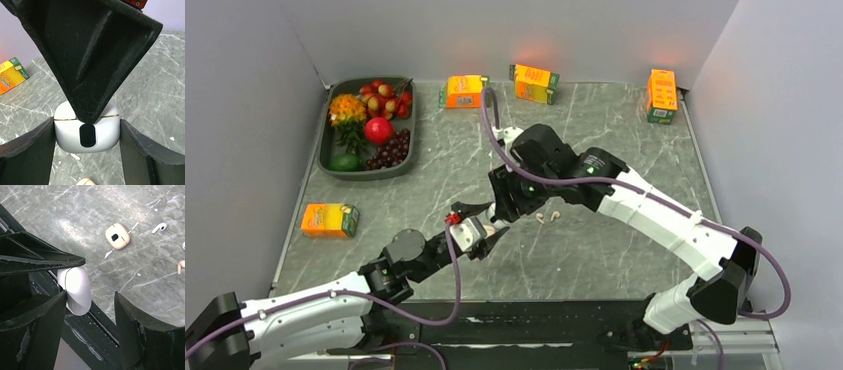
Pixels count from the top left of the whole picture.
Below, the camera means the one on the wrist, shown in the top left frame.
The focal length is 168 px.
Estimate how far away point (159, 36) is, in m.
0.608
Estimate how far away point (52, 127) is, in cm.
12.7
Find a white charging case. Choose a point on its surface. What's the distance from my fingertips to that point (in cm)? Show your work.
Where the fingertips would meet: pixel (89, 122), depth ≈ 14.9 cm
White charging case: pixel (105, 135), depth ≈ 12.8 cm
Ahead = object depth - fingertip depth = 12.8 - 14.9 = -2.1 cm
Right of the fingertips ≈ 1.3 cm
Down from the fingertips ≈ 0.8 cm
Straight-line distance = √(ahead² + right² + down²) = √((-2.1)² + 1.3² + 0.8²) = 2.6 cm
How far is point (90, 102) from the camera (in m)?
0.113
